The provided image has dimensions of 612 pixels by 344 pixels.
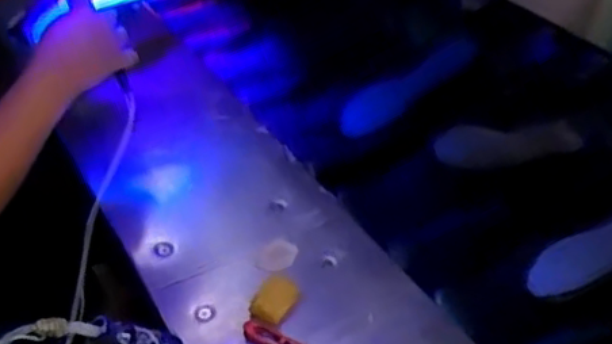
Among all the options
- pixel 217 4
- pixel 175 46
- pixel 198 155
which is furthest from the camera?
pixel 217 4

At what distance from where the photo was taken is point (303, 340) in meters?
0.757

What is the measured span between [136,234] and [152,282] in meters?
0.091

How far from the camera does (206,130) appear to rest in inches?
43.30

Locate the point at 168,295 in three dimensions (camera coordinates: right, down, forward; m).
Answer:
(-0.142, 0.128, 0.827)

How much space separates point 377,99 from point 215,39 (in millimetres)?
349

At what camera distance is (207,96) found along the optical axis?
1130 mm

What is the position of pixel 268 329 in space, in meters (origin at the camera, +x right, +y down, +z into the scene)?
(-0.035, 0.150, 0.764)

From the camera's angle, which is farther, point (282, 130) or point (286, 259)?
point (282, 130)

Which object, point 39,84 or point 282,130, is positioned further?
point 282,130

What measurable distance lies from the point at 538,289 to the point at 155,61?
2.131ft

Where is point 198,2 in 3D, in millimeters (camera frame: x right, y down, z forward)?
(-202, -318, 1512)

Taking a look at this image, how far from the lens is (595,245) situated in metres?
0.872

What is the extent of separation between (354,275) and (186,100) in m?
0.410

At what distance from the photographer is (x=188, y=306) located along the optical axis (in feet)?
2.647

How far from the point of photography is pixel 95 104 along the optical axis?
1.107m

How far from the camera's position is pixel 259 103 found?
1199 mm

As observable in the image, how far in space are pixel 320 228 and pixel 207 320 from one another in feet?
0.599

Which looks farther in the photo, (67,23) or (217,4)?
(217,4)

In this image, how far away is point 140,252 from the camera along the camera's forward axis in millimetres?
891

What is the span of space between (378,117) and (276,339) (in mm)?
477

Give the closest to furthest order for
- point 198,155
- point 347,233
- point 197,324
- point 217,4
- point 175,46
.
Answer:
point 197,324
point 347,233
point 198,155
point 175,46
point 217,4

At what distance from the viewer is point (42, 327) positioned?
58.7 centimetres
